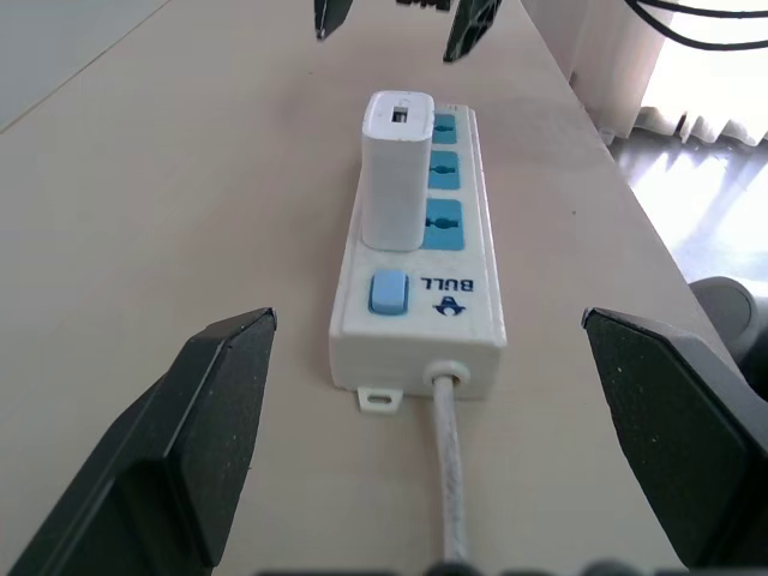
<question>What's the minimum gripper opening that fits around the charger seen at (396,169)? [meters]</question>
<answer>0.022 meters</answer>
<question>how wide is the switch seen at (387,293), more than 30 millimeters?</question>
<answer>No</answer>
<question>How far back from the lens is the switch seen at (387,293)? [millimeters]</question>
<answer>159 millimeters</answer>
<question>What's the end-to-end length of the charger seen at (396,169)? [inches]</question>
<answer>2.2 inches</answer>
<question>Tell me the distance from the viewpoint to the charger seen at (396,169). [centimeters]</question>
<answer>15.5 centimeters</answer>
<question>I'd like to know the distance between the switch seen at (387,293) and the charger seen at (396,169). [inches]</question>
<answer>1.6 inches</answer>
